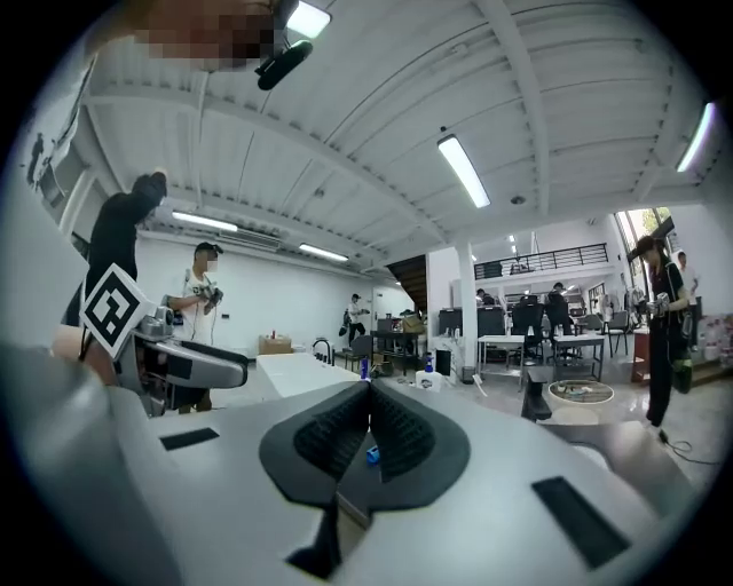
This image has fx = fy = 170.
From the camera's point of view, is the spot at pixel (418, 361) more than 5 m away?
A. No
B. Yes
A
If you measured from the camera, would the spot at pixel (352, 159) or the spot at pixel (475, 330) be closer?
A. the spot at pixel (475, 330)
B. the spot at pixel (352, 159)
B
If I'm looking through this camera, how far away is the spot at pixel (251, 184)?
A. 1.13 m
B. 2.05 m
B
